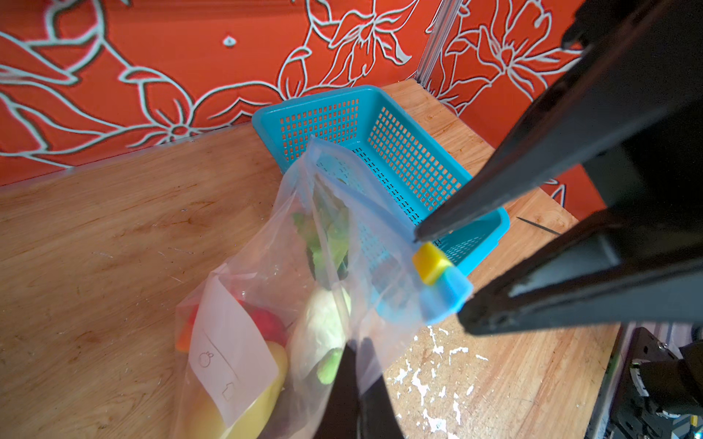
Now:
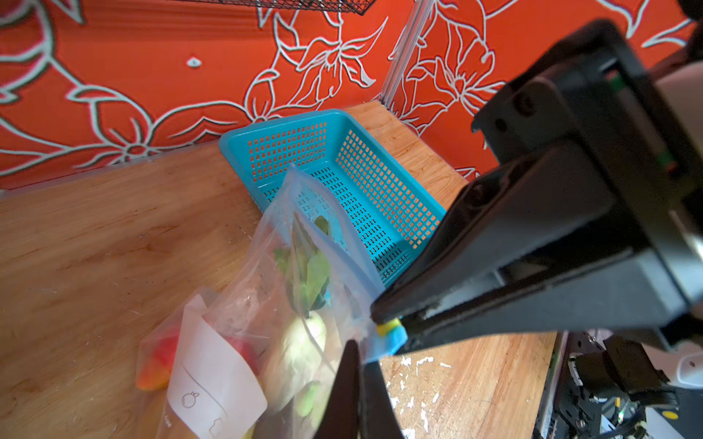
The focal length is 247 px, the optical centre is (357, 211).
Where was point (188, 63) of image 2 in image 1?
[224, 42]
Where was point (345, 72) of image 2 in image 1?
[379, 49]
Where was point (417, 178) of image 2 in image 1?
[455, 158]
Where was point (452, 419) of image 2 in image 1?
[488, 414]
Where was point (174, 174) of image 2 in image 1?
[212, 153]
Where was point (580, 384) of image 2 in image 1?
[645, 395]
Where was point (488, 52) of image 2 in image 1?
[543, 13]
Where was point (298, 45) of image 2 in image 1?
[330, 20]
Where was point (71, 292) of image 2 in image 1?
[124, 257]
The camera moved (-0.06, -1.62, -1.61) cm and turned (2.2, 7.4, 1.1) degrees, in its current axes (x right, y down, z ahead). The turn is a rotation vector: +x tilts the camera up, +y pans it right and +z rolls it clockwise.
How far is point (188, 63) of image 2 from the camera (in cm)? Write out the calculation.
In image 1: (224, 42)
Lens distortion: small, but non-square pixels can throw off triangulation
Depth by eye ≈ 40.1 cm
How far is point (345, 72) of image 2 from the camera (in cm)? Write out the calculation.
In image 1: (379, 49)
Lens distortion: small, but non-square pixels can throw off triangulation
Depth by eye ≈ 66.7 cm
